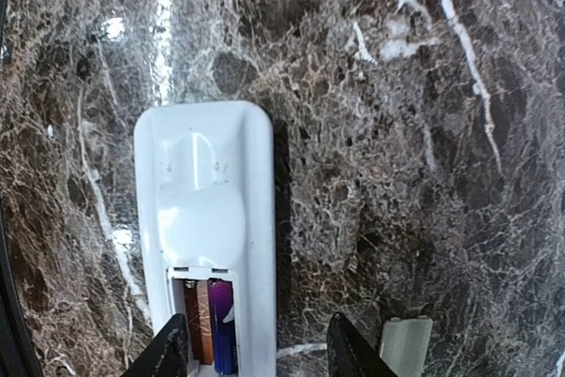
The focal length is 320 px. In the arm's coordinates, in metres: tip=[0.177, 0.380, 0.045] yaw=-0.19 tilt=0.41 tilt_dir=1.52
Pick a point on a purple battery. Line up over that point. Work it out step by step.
Purple battery: pixel (220, 289)
Spot straight below the gripper: (259, 311)
Gap right in the picture ~ -0.014 m
Gap up in the picture ~ 0.009 m
Picture right, in the arm's axes = (cos(yaw), sin(yaw)) = (cos(-0.19), sin(-0.19)) = (0.982, -0.189)
Picture up, in the arm's axes = (-sin(yaw), cos(yaw)) = (0.189, 0.982)
Move = gap right * picture right + gap up * picture up = -0.014 * (0.982, -0.189) + 0.009 * (0.189, 0.982) = (-0.012, 0.011) m
Goal = tip + move = (0.177, 0.380) + (-0.012, 0.011) = (0.165, 0.391) m
Distance to move = sqrt((-0.012)**2 + 0.011**2) = 0.016 m
Lined up already (within 0.02 m)? 0.016 < 0.02, so yes
